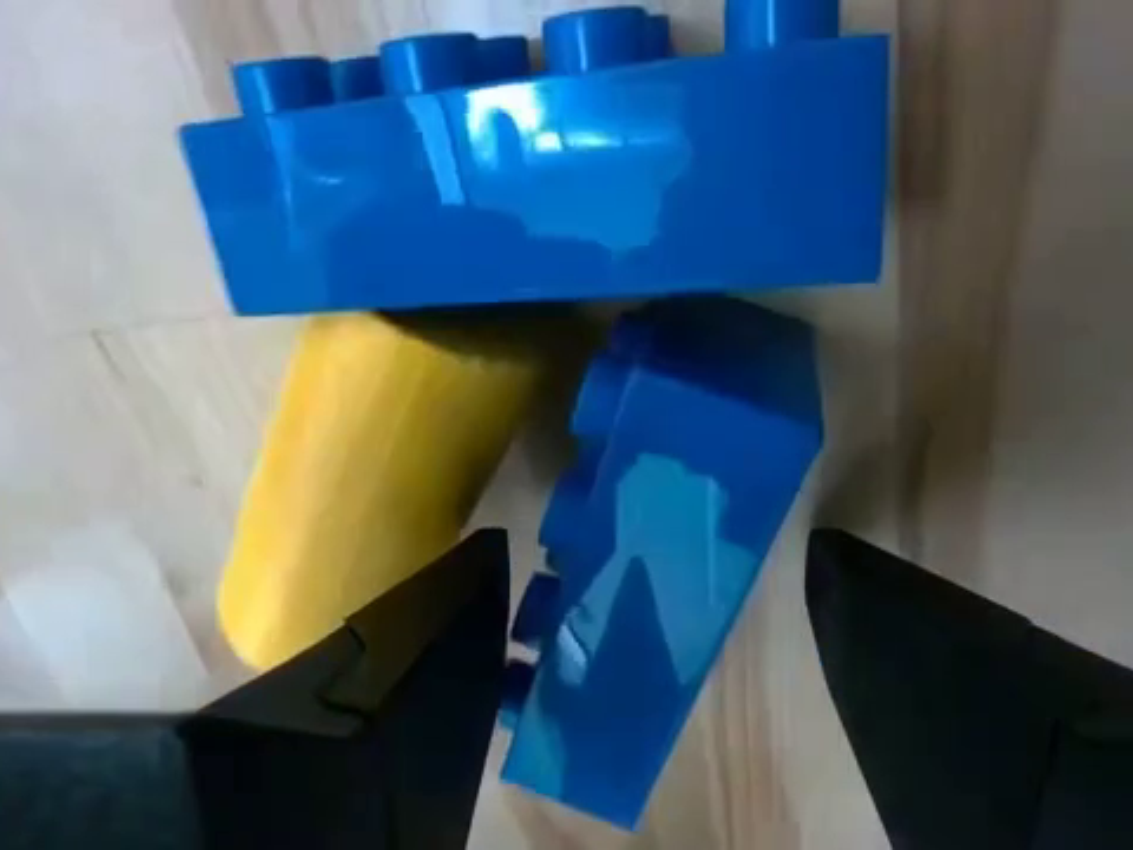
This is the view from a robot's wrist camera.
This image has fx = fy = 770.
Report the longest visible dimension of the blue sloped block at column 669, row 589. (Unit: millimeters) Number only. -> 66
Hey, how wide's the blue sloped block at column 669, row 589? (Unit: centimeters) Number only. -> 2.3
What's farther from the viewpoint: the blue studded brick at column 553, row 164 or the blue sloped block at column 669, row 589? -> blue sloped block
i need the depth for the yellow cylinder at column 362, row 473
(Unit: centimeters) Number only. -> 8.5
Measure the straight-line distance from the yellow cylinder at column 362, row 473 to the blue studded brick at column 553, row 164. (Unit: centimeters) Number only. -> 4.1
